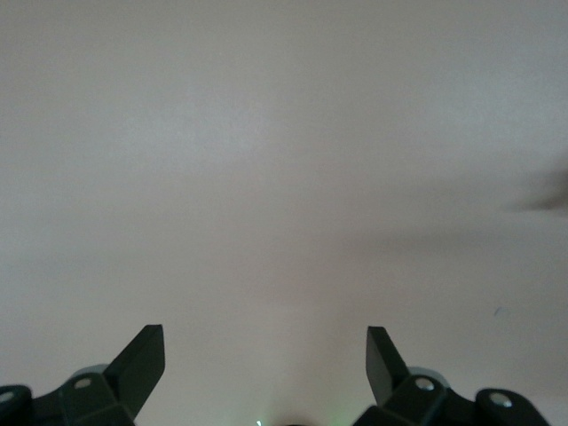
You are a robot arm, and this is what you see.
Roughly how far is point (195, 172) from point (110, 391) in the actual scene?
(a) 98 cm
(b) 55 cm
(b)
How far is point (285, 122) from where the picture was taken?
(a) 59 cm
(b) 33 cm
(a)
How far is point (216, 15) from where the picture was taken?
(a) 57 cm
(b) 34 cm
(a)
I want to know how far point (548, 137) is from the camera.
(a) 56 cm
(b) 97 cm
(a)
